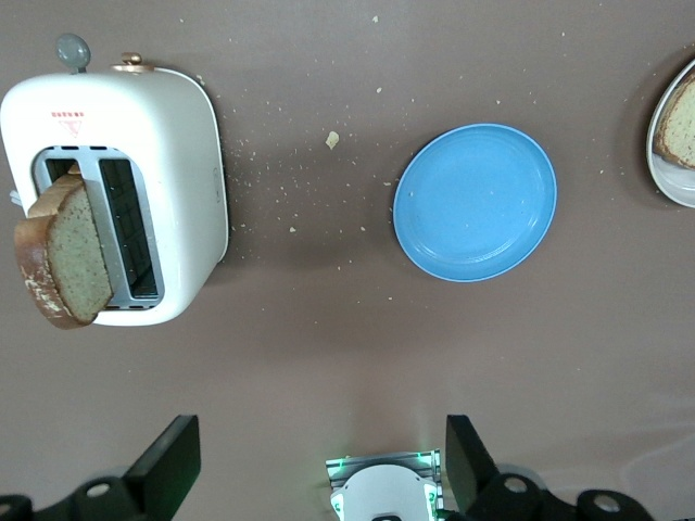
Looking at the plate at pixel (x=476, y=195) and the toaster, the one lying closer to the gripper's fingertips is the toaster.
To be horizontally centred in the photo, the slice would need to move right.
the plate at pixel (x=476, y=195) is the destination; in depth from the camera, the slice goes farther
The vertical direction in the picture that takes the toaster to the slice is down.
